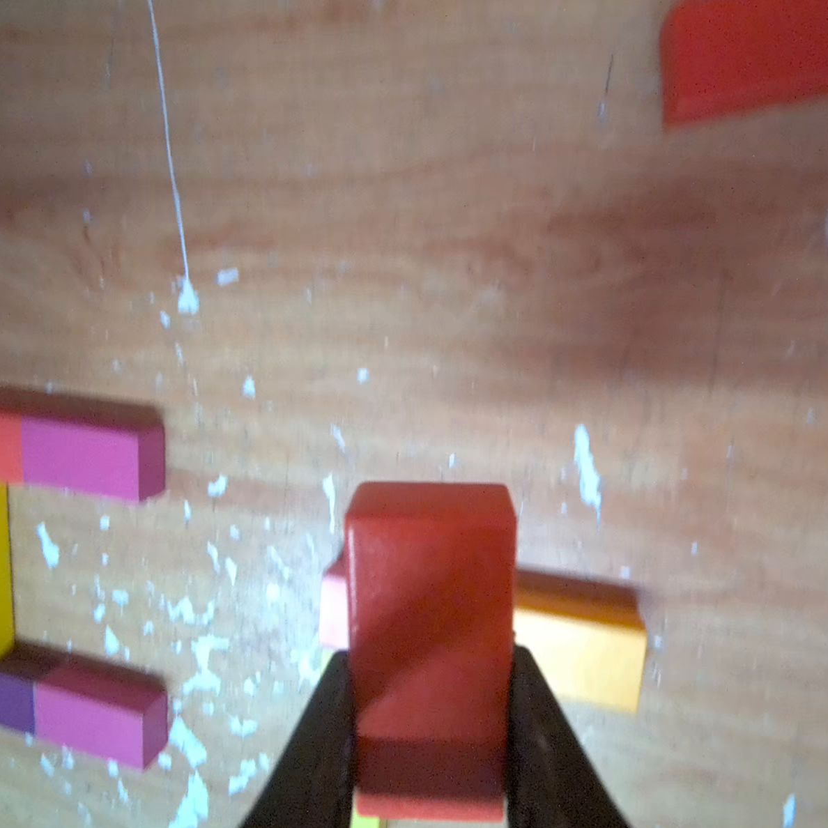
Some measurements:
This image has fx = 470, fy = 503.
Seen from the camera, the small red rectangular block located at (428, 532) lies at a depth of 8 centimeters.
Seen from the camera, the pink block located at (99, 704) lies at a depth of 22 centimeters.
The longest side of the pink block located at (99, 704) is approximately 7 centimeters.
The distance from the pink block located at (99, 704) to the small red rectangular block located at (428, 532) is 24 centimeters.
